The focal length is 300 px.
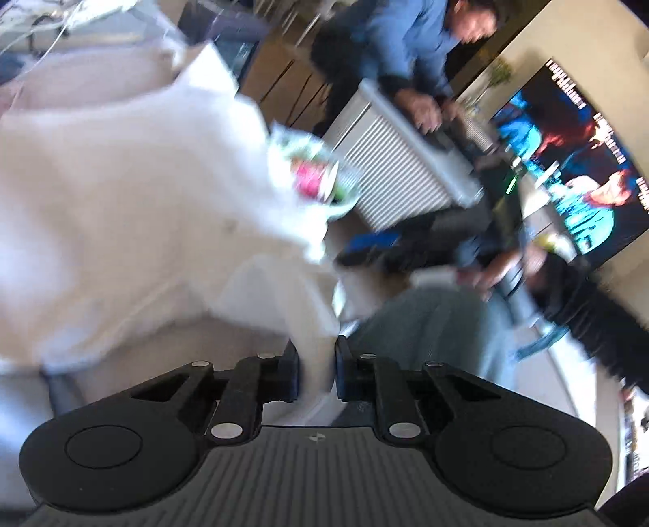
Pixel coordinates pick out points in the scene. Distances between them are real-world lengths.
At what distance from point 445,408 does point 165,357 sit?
0.222m

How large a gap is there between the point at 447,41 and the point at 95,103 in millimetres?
1191

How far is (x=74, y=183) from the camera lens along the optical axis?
226 millimetres

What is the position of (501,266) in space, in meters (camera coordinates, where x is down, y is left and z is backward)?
(-0.006, -0.167, -0.236)

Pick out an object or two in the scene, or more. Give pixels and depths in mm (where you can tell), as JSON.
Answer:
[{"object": "seated person", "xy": [401, 53], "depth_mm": 719}, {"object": "screen", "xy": [568, 161]}]

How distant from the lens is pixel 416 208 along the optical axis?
713mm

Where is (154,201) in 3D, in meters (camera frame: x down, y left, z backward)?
(-0.071, 0.161, -0.269)

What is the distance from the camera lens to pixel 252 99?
120.2cm

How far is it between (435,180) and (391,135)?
0.159 m

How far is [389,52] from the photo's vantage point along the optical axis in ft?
2.346

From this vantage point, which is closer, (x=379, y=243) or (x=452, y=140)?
(x=379, y=243)

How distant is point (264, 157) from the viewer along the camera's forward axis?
0.387m

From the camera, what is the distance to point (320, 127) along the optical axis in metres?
1.040

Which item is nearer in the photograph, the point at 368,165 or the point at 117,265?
the point at 117,265

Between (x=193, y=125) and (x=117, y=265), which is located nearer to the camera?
(x=117, y=265)

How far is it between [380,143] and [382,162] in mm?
49

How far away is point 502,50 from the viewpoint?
1.573 meters

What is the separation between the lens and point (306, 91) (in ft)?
3.833
